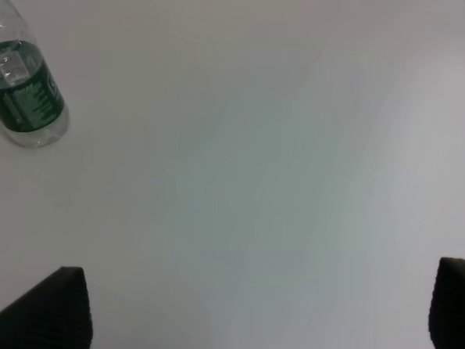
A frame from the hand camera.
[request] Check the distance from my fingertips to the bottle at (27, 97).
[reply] 0.295 m
